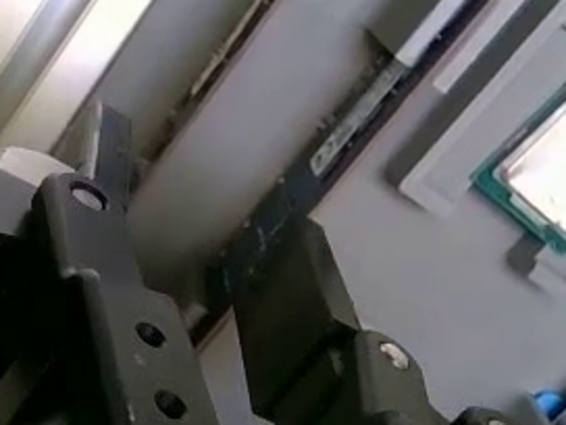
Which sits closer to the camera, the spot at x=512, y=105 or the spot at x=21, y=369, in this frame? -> the spot at x=21, y=369
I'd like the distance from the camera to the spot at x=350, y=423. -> 4.4 inches
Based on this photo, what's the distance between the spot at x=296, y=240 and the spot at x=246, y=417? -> 4.5 inches
